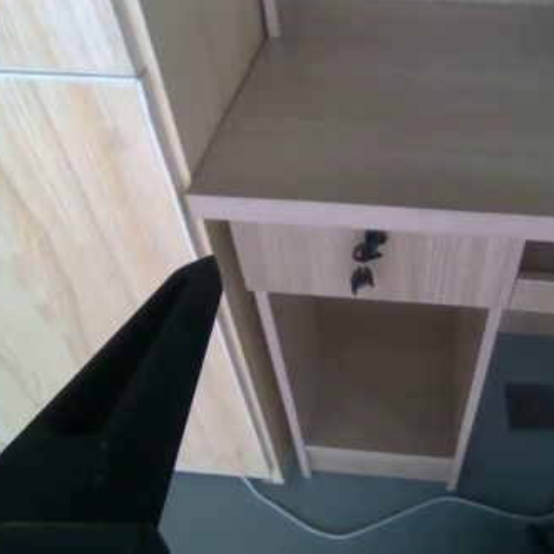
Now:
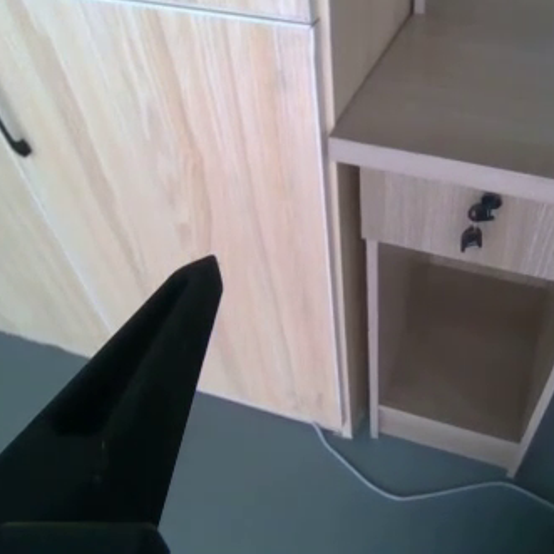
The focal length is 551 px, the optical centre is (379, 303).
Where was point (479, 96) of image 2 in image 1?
[347, 123]
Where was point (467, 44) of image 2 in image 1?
[329, 65]
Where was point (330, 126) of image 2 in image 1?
[186, 181]
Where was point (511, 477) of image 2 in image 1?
[452, 490]
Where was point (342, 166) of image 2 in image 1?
[209, 222]
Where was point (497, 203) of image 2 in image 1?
[383, 239]
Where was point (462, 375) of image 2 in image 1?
[386, 397]
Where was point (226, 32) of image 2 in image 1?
[38, 93]
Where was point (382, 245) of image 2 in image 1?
[272, 294]
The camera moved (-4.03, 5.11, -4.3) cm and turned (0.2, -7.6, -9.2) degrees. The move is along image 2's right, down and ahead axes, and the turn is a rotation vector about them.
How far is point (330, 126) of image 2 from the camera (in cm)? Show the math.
Match in image 1: (186, 181)
Lens distortion: small
Without the rotation = (186, 181) rotated by (-0.2, 7.6, 9.2) degrees = (285, 165)
Parallax in x = 285 - 330 = -45 px
Pixels from centre = 285 - 379 = -94 px
Depth = (focal length × move right - pixels from centre × move ahead) / parallax = (551 × (-4.03) - (-94) × (-4.3)) / (-45) = (-2220.53 - 404.2) / (-45) = -2624.73 / (-45) = 58.3 cm
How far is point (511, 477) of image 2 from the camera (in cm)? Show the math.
Match in image 1: (452, 490)
Lens distortion: small
Without the rotation = (452, 490) rotated by (-0.2, 7.6, 9.2) degrees = (496, 512)
Parallax in y = 512 - 477 = 35 px
Pixels from centre = 512 - 303 = 209 px
Depth = (focal length × move down - pixels from centre × move ahead) / parallax = (551 × 5.11 - 209 × (-4.3)) / 35 = (2815.61 - (-898.7)) / 35 = 3714.31 / 35 = 106.1 cm
